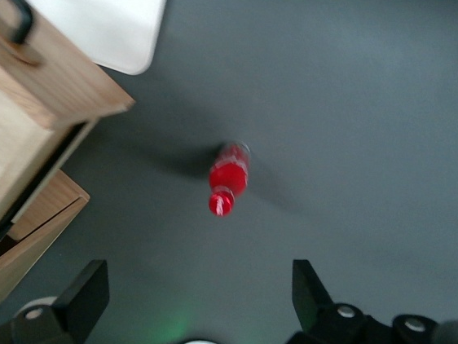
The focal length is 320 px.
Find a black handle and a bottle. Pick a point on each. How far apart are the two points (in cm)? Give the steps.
Black handle: pixel (18, 37), depth ≈ 24.6 cm
Bottle: pixel (230, 170), depth ≈ 41.2 cm
Difference across the image ≈ 20.7 cm
Depth difference = 41.2 - 24.6 = 16.6 cm
Total distance = √(difference across the image² + depth difference²) = √(20.7² + 16.6²) = 26.5 cm
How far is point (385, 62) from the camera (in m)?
0.462
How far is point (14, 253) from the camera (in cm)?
41.9
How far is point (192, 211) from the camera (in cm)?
58.4
